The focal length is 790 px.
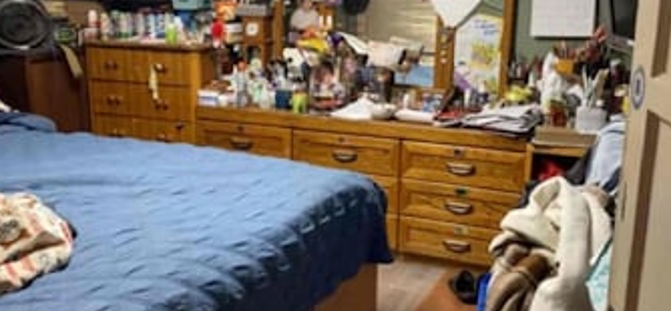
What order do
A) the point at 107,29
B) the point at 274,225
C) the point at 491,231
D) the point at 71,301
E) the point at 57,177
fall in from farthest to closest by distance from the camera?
the point at 107,29, the point at 491,231, the point at 57,177, the point at 274,225, the point at 71,301

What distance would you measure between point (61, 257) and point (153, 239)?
0.88 ft

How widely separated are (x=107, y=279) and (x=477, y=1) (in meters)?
2.73

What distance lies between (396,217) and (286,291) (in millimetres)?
1672

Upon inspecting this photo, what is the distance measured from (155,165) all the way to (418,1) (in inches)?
72.6

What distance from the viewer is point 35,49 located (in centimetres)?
444

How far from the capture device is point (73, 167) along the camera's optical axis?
2914 mm

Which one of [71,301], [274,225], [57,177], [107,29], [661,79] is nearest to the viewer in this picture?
[661,79]

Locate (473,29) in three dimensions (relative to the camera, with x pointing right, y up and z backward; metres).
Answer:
(0.71, 0.65, -4.09)

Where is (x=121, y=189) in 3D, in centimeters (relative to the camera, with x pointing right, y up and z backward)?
(-72, -12, -266)

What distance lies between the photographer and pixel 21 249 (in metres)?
1.95

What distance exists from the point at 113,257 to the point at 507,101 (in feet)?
8.02

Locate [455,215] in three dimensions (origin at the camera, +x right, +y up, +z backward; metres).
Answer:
(0.57, -0.29, -3.77)

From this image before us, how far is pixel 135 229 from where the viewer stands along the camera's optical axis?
7.40ft

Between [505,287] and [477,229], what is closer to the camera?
[505,287]

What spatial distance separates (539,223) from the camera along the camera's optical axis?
201 cm

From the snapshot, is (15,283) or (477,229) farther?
(477,229)

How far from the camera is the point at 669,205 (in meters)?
0.94

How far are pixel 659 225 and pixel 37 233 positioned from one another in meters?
1.54

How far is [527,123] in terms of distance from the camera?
358cm

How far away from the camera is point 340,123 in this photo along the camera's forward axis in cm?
394

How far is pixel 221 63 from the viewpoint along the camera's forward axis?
4519mm
